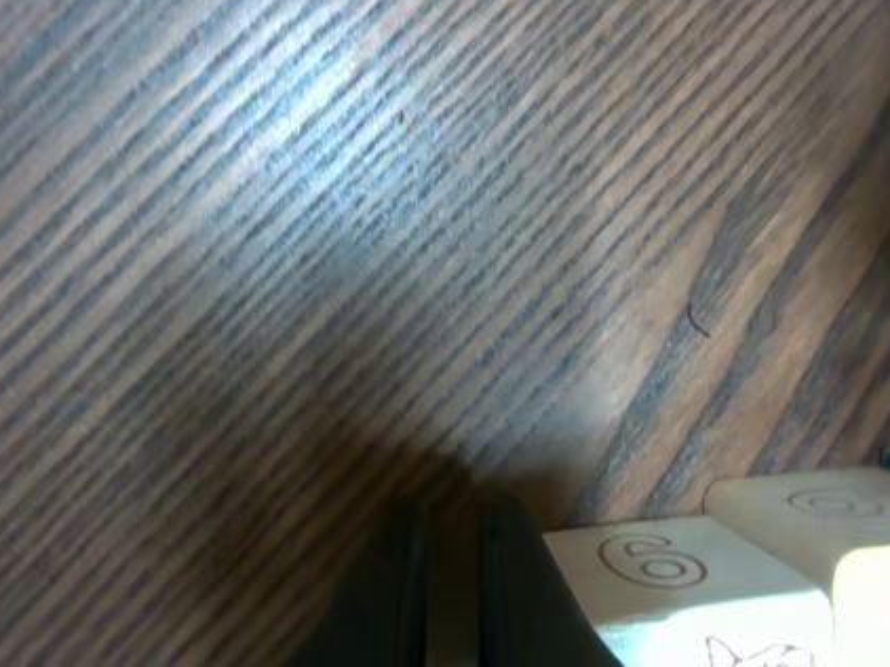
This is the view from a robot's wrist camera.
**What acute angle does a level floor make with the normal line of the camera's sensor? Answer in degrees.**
83 degrees

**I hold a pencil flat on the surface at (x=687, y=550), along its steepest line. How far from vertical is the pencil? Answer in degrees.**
0 degrees

